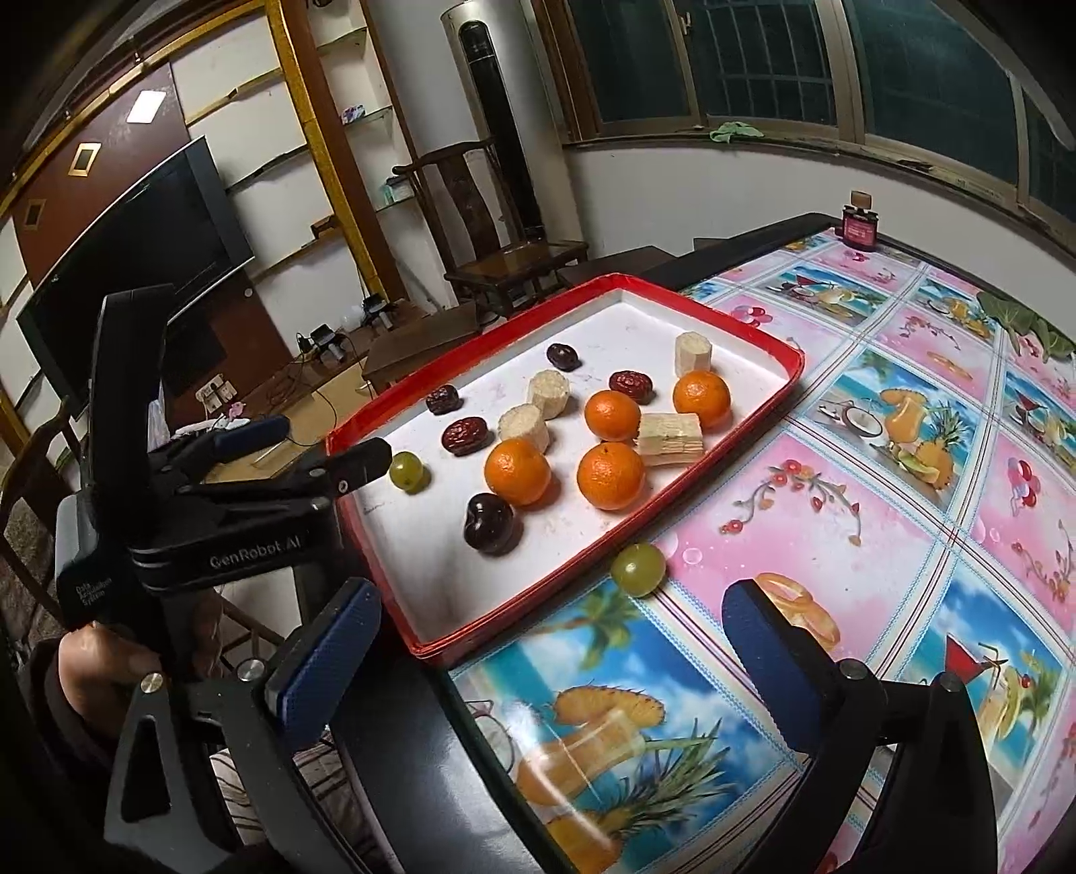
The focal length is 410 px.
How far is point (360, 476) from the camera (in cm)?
16.6
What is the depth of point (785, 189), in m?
1.019
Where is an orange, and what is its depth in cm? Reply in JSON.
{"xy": [610, 474], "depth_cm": 20.5}
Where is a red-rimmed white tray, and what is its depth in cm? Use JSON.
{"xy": [450, 596], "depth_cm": 20.7}
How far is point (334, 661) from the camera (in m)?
0.078
